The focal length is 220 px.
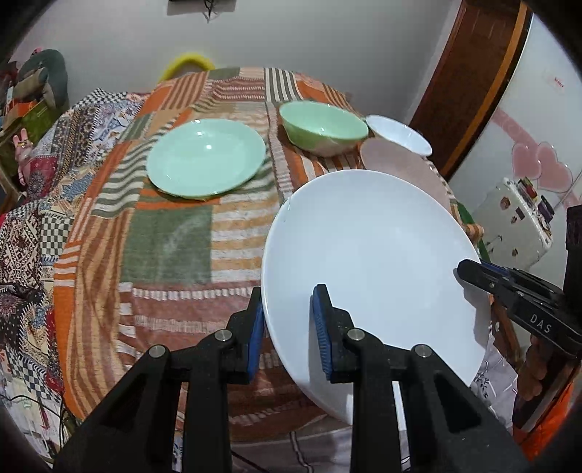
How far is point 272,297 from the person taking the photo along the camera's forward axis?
105 millimetres

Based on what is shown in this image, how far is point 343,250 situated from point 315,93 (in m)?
0.656

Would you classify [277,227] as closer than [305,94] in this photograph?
Yes

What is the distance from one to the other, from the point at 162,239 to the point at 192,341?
11.5 cm

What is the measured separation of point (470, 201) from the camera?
3.379ft

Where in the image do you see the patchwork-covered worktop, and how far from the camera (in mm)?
(163, 254), 210 mm

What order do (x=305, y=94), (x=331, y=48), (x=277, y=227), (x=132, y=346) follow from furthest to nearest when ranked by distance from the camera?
(x=331, y=48) > (x=305, y=94) > (x=132, y=346) > (x=277, y=227)

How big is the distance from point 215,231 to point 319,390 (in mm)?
197

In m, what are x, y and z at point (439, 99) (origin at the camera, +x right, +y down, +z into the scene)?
(1.375, -1.265, 1.456)

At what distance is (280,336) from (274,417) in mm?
114

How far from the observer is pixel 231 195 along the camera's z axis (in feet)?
0.878

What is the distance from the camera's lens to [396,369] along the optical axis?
0.210 feet

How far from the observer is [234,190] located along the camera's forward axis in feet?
0.895

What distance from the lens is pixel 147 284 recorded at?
0.189 meters

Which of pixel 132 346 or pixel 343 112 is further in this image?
pixel 343 112

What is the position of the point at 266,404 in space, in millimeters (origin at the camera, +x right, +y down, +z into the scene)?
(-21, 141, 146)

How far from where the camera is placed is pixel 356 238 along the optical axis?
0.500ft

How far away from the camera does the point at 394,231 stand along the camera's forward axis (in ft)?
0.541

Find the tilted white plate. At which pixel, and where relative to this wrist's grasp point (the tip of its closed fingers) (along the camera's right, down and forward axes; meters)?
(370, 262), offset (0.055, -0.016, 0.018)
